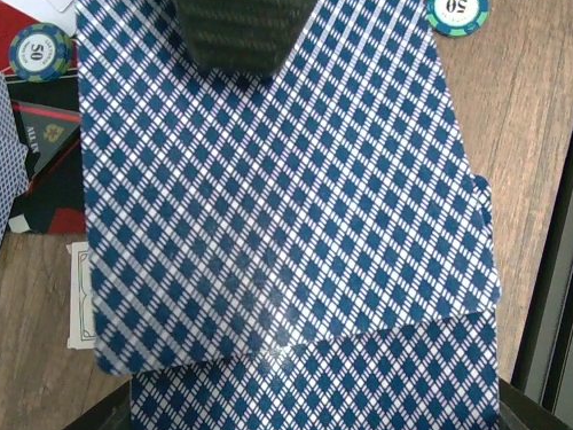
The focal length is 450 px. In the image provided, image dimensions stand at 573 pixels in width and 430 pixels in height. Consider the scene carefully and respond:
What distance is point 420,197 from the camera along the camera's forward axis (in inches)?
2.89

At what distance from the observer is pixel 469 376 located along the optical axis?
0.227 feet

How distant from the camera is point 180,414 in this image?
7.1cm

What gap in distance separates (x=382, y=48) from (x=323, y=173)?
2.5cm

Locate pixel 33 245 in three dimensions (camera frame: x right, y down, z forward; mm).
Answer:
(-167, 21, 306)

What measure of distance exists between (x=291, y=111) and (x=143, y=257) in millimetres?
33

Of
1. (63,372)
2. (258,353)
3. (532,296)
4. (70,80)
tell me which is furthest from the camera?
(70,80)

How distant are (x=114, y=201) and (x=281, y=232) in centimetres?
2.6

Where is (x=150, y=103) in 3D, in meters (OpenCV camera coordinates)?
(-0.022, -0.018, 0.073)

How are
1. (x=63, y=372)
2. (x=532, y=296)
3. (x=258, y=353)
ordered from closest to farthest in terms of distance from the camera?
(x=258, y=353) → (x=532, y=296) → (x=63, y=372)

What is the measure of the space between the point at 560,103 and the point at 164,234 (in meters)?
0.28

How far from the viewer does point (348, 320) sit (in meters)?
0.07

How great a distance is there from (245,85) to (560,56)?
0.28 m

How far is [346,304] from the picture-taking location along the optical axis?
0.07 m

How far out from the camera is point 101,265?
6.9cm

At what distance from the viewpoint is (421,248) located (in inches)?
2.82

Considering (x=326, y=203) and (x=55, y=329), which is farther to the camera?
(x=55, y=329)

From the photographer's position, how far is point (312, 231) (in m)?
0.07

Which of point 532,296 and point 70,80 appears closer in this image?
point 532,296

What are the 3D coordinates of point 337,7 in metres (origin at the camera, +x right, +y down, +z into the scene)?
(0.009, -0.037, 0.080)

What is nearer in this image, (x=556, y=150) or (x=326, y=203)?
(x=326, y=203)

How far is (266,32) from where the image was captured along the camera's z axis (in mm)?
69

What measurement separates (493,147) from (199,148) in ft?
0.80
